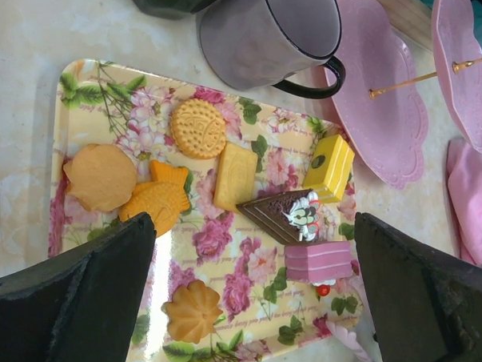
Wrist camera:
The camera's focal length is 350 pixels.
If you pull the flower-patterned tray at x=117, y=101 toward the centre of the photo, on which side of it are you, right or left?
right
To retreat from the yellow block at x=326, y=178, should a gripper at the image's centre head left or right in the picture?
left
